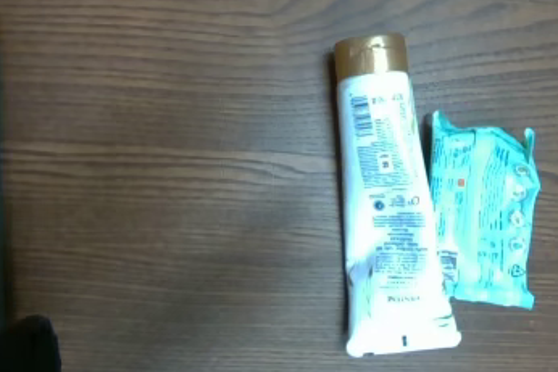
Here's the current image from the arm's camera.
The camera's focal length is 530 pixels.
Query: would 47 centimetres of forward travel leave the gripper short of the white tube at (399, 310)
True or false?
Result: false
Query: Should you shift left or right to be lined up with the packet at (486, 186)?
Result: right
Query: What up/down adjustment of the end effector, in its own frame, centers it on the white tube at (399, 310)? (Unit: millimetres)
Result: down 164 millimetres
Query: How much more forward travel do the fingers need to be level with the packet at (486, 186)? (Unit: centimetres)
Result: 24.2 centimetres
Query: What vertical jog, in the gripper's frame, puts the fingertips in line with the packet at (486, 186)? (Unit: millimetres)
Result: down 100 millimetres
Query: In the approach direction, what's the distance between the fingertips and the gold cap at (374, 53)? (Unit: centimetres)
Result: 25.7 centimetres
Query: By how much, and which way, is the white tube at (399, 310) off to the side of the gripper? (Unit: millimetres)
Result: right 49 millimetres
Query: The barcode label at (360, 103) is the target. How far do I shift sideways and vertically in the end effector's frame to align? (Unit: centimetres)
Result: right 2.3 centimetres / down 4.1 centimetres
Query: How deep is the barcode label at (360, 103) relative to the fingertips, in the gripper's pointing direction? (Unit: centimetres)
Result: 24.3 centimetres
